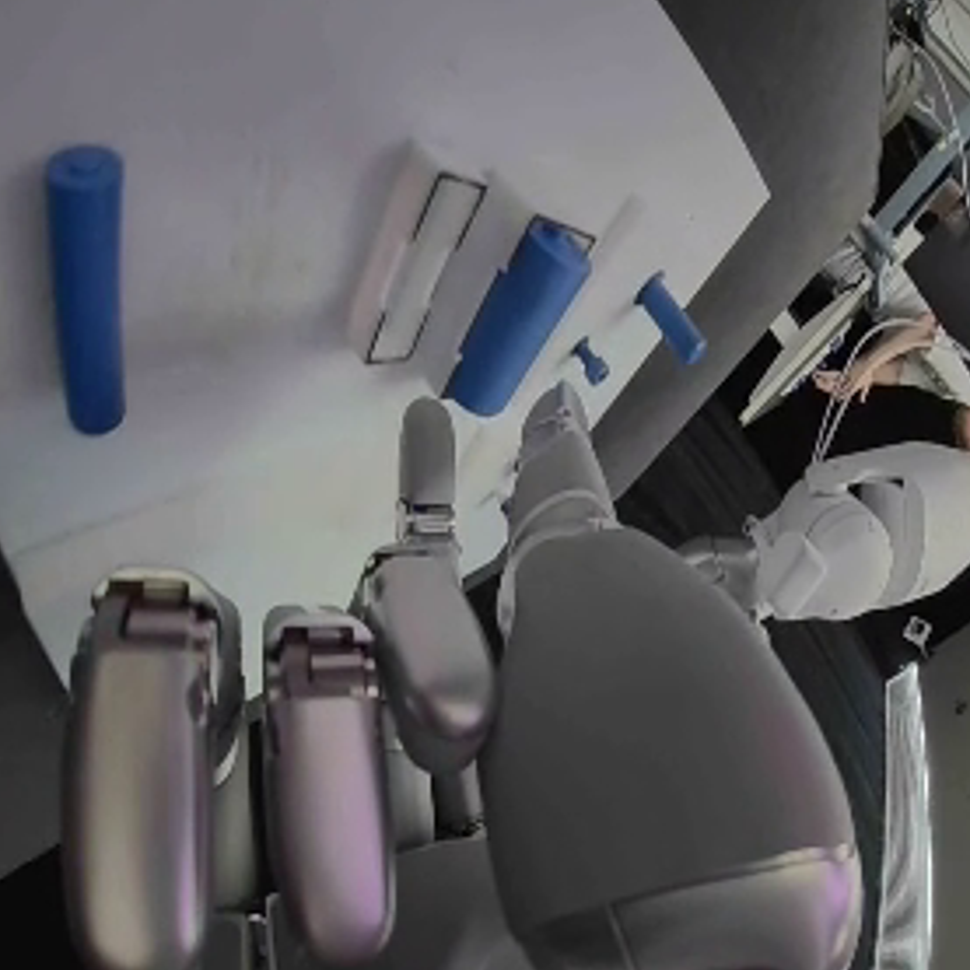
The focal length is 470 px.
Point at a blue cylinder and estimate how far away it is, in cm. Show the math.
Position in the image: (534, 295)
Edge pixels: (463, 403), (567, 237)
Apparent size = √((567 − 463)² + (403 − 237)²) = 196 px
Actual size ≈ 6.1 cm
Distance = focal length × actual size ÷ apparent size = 470 × 6.1 ÷ 196 = 14.6 cm
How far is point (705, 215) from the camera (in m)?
0.230
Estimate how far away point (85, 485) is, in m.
0.105
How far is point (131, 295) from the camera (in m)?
0.082
